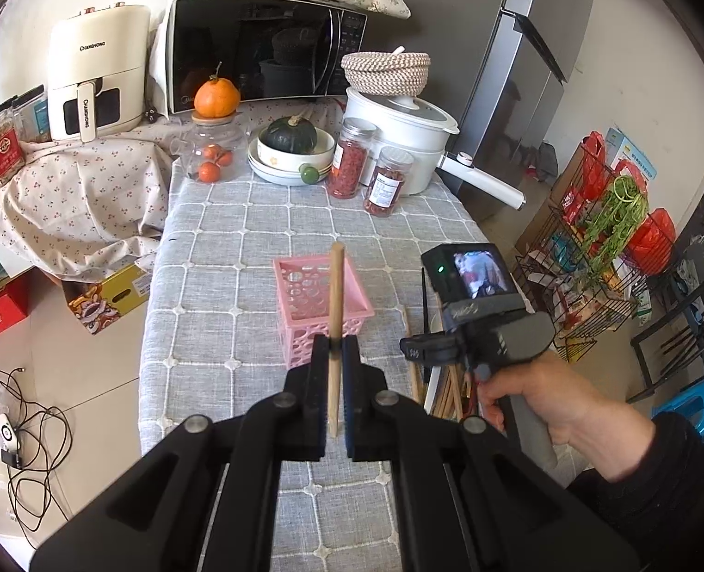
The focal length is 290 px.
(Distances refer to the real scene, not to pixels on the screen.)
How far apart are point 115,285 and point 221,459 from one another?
0.659m

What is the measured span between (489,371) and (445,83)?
719mm

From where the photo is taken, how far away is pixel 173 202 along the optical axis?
16.91 inches

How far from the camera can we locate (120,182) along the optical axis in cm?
39.1

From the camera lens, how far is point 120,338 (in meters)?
0.516

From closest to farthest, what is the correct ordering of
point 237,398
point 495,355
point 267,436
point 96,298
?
point 267,436 < point 495,355 < point 237,398 < point 96,298

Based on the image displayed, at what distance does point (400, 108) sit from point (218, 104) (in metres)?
0.324

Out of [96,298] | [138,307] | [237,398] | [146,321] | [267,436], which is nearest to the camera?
[267,436]

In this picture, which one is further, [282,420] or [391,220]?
[391,220]

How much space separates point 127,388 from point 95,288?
0.236 m

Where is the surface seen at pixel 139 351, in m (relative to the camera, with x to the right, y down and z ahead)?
(-0.493, 0.162, 0.518)

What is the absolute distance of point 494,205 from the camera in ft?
3.747

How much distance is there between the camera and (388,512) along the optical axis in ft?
0.697

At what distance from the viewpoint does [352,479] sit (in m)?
0.231

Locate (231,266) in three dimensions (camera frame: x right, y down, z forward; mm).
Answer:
(-160, -25, 356)

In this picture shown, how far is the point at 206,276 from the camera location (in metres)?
0.335

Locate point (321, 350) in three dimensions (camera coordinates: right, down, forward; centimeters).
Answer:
(-1.1, 2.5, 10.6)

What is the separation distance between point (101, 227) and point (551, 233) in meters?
1.059

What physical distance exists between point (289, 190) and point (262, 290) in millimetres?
229

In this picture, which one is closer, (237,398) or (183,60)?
(237,398)

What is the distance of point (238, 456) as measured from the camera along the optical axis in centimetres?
5.3

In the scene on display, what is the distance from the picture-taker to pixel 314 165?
18.30 inches

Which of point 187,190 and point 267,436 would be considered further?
point 187,190
